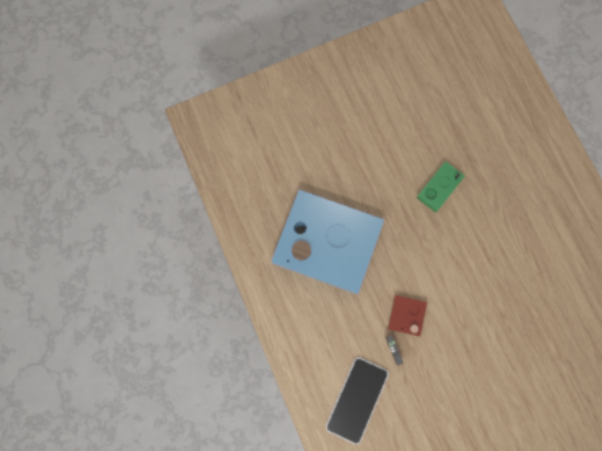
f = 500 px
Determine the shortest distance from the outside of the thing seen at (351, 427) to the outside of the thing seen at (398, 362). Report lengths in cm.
around 2.1 centimeters

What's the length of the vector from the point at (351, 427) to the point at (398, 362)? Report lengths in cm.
around 15.1 centimeters

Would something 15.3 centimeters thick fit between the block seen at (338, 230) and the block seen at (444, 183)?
no

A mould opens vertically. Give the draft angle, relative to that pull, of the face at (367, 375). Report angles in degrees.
around 90°

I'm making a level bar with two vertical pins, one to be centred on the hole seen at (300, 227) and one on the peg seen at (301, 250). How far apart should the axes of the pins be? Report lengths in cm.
around 4.5 centimeters

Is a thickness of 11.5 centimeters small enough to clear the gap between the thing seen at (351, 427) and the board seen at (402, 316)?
no

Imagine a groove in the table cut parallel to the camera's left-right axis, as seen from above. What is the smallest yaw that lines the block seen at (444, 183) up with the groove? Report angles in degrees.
around 50°

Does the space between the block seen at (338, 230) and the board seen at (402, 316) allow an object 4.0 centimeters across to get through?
yes

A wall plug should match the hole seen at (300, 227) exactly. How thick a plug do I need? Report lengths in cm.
around 2.5 centimeters

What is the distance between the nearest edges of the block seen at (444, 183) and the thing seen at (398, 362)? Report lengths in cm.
around 26.0 centimeters

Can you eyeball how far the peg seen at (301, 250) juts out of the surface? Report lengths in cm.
around 0.8 centimeters

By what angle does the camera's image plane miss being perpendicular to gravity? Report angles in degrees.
around 12°

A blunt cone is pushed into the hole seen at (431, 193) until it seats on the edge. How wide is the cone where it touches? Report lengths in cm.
around 2.4 centimeters

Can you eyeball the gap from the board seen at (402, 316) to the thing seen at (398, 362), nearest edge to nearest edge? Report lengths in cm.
around 1.0 centimeters

